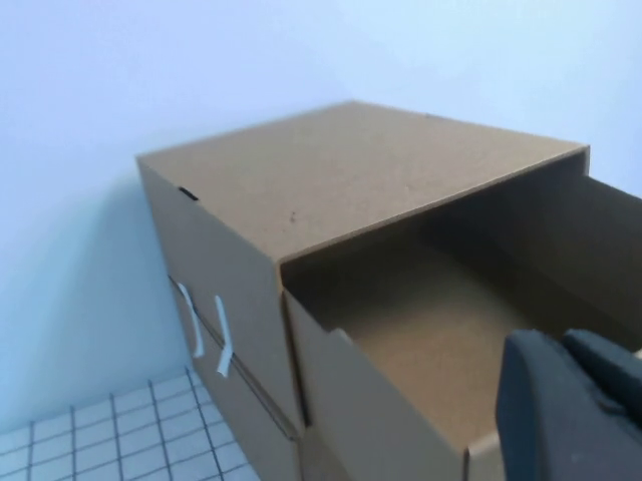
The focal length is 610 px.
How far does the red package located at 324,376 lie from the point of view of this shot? I don't see the red package anywhere in the frame.
How much farther from the camera is the pale wall located at 150,60 than point 284,439? Something like 13.3 centimetres.
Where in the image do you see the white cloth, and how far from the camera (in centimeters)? I'd need a view that shows the white cloth, and this one doesn't.
